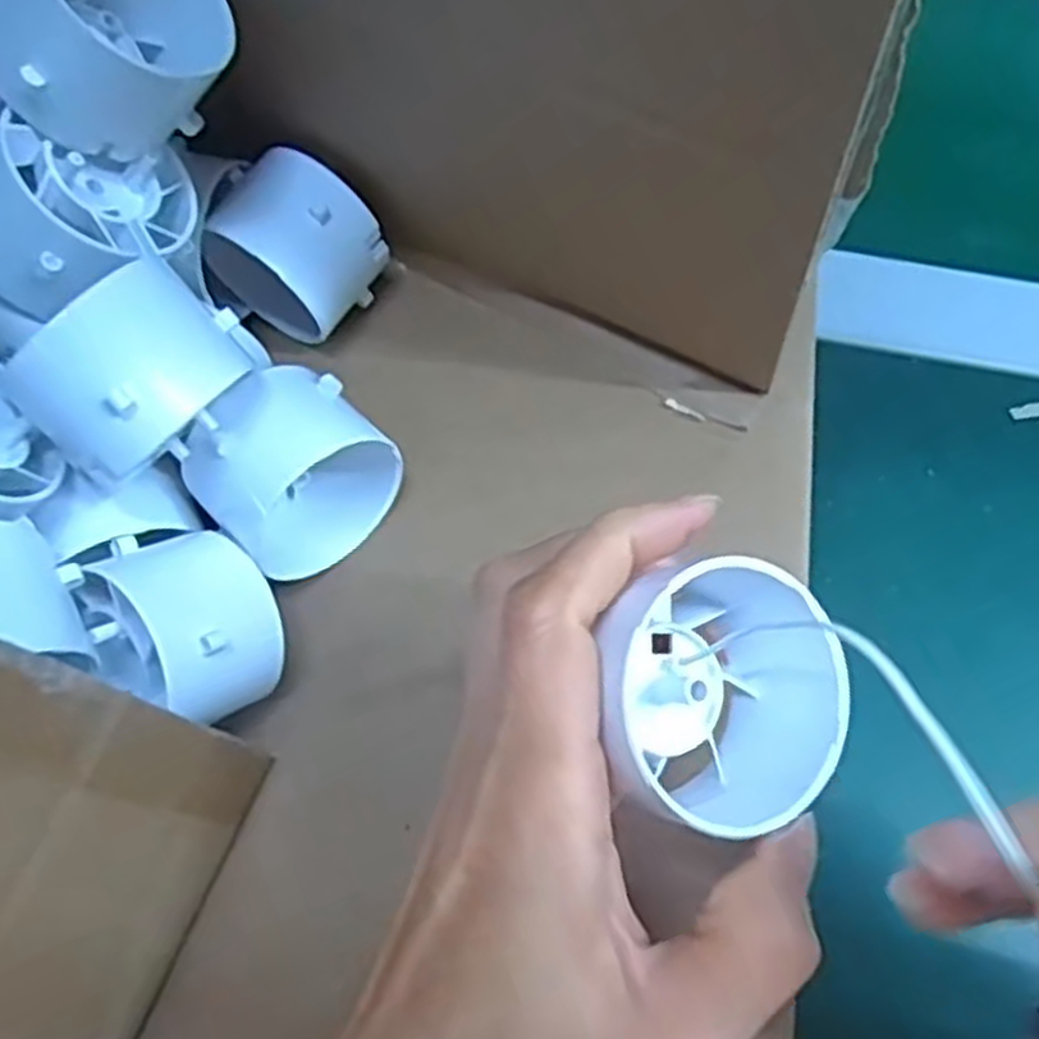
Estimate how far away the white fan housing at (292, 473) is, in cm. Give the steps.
Endpoints: (224, 393), (360, 545)
True size ≈ 5.6 cm
Apparent size = √((360 − 224)² + (545 − 393)²) = 204 px
Focal length ≈ 960 px
Depth = focal length × true size ÷ apparent size = 960 × 5.6 ÷ 204 = 26.4 cm
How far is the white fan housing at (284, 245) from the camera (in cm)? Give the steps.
Endpoints: (236, 181), (366, 307)
True size ≈ 5.6 cm
Apparent size = √((366 − 236)² + (307 − 181)²) = 181 px
Depth = focal length × true size ÷ apparent size = 960 × 5.6 ÷ 181 = 29.7 cm
